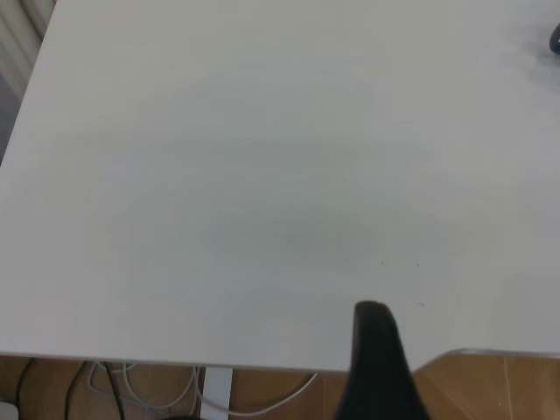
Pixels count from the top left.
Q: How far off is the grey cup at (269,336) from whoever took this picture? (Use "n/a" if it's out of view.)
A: n/a
Q: Which sits closer to the camera, point (317,40) or the brown floor at (489,390), in this frame? (Use "n/a" if it's out of view.)
A: Point (317,40)
